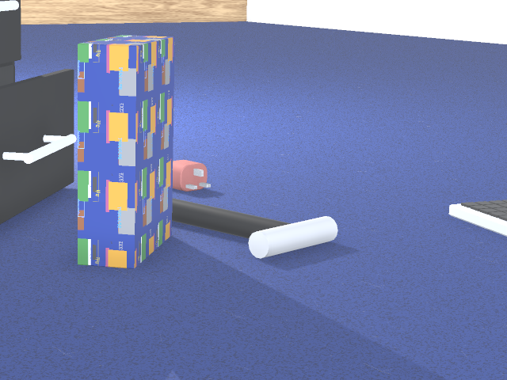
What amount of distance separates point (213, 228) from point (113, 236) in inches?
7.14

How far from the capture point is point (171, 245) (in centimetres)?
122.3

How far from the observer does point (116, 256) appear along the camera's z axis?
1128 mm

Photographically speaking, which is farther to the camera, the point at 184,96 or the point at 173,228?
the point at 184,96

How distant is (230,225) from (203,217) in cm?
4.0

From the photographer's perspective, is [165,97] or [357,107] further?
[357,107]

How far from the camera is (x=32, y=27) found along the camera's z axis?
188.89 inches

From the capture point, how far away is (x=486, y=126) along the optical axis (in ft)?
7.248

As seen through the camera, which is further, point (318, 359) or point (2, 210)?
point (2, 210)

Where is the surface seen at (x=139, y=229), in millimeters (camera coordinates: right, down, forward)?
(-108, 38, 1135)

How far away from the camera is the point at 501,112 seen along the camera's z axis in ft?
7.985

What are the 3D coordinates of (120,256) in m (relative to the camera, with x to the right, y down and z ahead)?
(-0.126, 0.062, 1.127)

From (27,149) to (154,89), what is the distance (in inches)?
9.48

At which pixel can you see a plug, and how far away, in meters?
(189, 176), 1.507 meters

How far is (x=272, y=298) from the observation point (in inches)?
41.00

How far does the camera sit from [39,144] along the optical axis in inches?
54.06

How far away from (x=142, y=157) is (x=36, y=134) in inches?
10.64

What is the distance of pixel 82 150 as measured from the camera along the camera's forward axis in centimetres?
111.5
